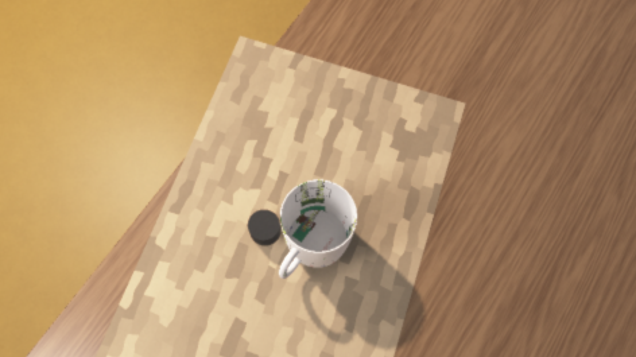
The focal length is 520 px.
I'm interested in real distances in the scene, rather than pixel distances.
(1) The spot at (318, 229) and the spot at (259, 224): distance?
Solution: 9 centimetres
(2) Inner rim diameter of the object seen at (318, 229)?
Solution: 10 centimetres
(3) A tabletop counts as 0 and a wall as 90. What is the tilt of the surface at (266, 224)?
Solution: 0 degrees
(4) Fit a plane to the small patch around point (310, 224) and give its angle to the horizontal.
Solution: 0 degrees
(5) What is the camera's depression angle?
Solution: 67 degrees
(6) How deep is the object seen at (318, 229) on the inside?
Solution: 10 centimetres
